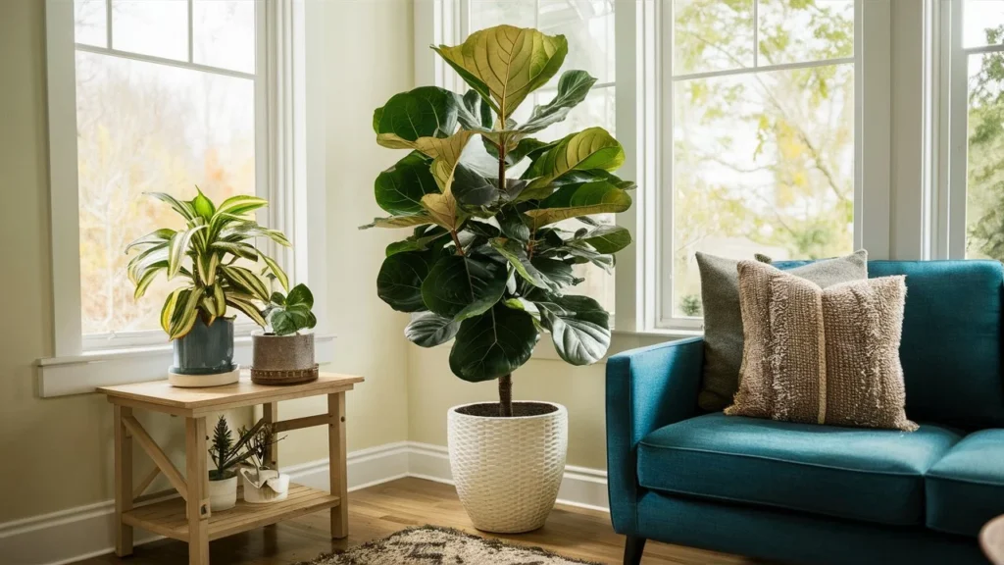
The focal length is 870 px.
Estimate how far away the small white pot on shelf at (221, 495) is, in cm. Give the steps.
Edges: (223, 478), (223, 510)
Actual size ~ 10.3 cm
Apparent size = 510 - 478 = 32 px
Depth = focal length * actual size / apparent size = 870 * 10.3 / 32 = 280.0 cm
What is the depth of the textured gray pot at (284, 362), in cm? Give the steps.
Edges: (250, 364), (318, 364)
Actual size ~ 22.1 cm
Apparent size = 318 - 250 = 68 px
Depth = focal length * actual size / apparent size = 870 * 22.1 / 68 = 282.8 cm
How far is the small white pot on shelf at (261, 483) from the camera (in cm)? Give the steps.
Edges: (242, 485), (289, 485)
Actual size ~ 15.2 cm
Apparent size = 289 - 242 = 47 px
Depth = focal length * actual size / apparent size = 870 * 15.2 / 47 = 281.4 cm
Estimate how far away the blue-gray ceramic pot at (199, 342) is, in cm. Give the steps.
Edges: (173, 344), (234, 344)
Actual size ~ 19.1 cm
Apparent size = 234 - 173 = 61 px
Depth = focal length * actual size / apparent size = 870 * 19.1 / 61 = 272.4 cm
